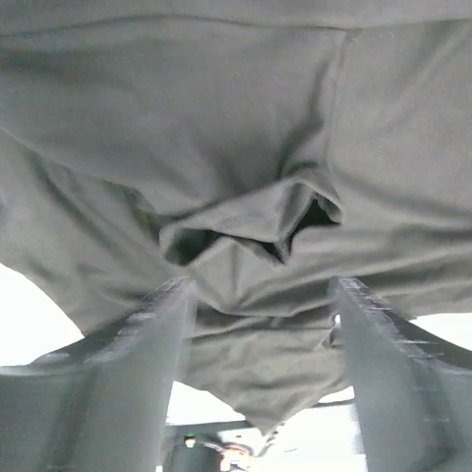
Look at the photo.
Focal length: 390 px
> From the fingertips, how far forward (along the gripper axis) is the black cloth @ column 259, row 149 in m? Roughly is fine. Answer in JSON.
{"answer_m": 0.10}
